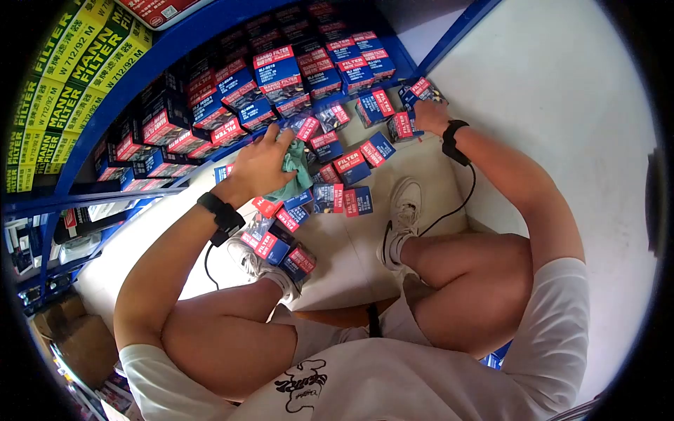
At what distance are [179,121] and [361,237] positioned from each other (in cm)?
61.1

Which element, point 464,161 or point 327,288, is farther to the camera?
point 327,288

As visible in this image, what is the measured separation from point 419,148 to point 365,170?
0.29 meters

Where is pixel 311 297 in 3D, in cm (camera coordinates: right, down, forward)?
(-7.4, 32.5, 68.8)

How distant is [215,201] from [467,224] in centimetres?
76.1

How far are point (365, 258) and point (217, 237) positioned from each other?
48.7cm

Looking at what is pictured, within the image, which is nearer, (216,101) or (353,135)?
(216,101)

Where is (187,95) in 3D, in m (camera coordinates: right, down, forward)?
(-0.335, -0.247, 0.366)

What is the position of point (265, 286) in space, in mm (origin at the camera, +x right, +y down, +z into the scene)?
(-168, 206, 485)

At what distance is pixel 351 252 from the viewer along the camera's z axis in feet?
2.22

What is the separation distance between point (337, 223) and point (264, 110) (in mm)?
394

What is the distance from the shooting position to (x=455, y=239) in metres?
0.33

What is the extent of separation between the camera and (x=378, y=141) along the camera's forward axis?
1.775 feet

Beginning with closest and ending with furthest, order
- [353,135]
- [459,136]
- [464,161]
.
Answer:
[459,136] < [464,161] < [353,135]

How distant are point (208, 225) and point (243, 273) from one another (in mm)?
395

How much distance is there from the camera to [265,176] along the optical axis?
13.05 inches

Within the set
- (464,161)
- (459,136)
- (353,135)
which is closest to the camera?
(459,136)

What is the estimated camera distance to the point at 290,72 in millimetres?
332

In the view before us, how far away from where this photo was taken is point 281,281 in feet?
1.86

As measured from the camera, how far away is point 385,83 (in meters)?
0.53

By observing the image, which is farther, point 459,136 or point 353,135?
point 353,135

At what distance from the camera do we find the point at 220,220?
28.5cm

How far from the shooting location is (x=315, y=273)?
67.9 centimetres
